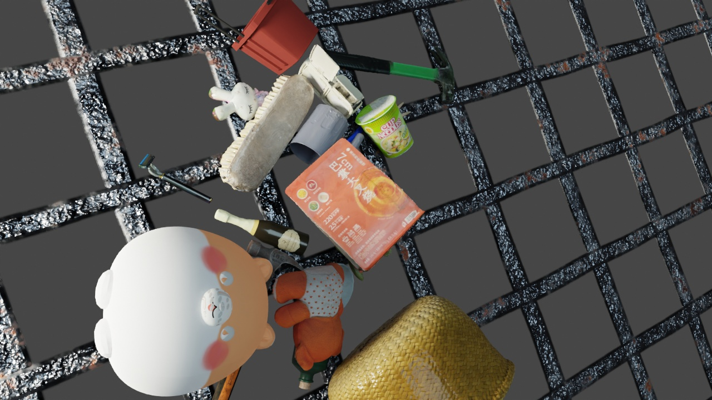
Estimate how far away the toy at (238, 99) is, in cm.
101.6
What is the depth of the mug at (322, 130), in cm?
104.2
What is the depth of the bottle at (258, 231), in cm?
99.0
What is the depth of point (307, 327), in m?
0.866
